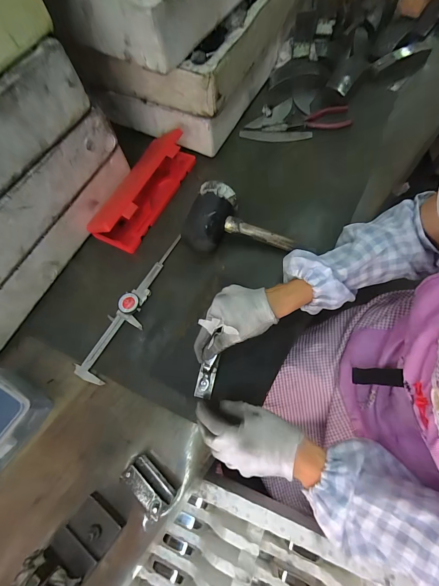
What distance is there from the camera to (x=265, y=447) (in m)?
0.33

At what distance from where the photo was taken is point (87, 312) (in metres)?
0.51

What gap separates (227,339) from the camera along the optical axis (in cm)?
36.2

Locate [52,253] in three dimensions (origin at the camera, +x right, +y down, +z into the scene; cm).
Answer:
(-29.6, -7.1, 49.9)

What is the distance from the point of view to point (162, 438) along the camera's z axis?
428 mm

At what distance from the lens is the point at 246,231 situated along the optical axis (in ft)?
1.69

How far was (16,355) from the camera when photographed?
1.636 feet

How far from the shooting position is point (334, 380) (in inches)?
18.71

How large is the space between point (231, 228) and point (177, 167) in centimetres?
20.8

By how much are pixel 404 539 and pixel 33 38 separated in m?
0.69

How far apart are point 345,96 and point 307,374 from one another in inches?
24.13

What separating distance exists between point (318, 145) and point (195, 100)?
11.26 inches

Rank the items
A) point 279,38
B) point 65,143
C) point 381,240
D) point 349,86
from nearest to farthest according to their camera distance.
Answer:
point 381,240 → point 65,143 → point 349,86 → point 279,38

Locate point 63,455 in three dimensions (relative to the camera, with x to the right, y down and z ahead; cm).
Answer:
(-23.9, 24.7, 42.9)

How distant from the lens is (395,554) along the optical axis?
0.27 metres

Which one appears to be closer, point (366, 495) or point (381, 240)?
point (366, 495)

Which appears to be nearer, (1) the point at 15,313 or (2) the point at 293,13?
(1) the point at 15,313

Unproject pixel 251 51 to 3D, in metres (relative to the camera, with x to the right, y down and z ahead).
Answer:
(0.067, -0.504, 0.586)

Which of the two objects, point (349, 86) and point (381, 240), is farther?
point (349, 86)

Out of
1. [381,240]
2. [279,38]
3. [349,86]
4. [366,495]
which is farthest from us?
[279,38]

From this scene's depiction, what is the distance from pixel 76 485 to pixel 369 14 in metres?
1.20

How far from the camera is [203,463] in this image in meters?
0.42

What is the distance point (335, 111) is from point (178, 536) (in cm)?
88.5
